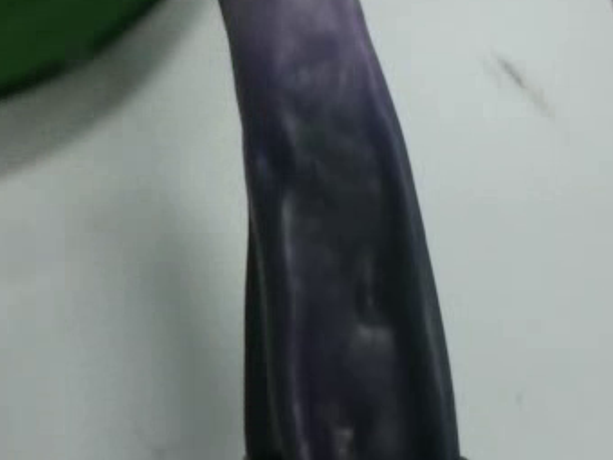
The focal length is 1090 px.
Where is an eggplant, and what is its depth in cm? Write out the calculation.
Position in the image: (354, 338)
Endpoints: (260, 295), (431, 272)
Size in pixels = √((431 − 260)² + (295 − 272)²) = 173 px
Physical size ≈ 2.6 cm
Depth = focal length × physical size ÷ size in pixels = 1090 × 2.6 ÷ 173 = 16.4 cm
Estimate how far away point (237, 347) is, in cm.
30.0
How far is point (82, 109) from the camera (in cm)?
31.6
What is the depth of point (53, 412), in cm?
29.9
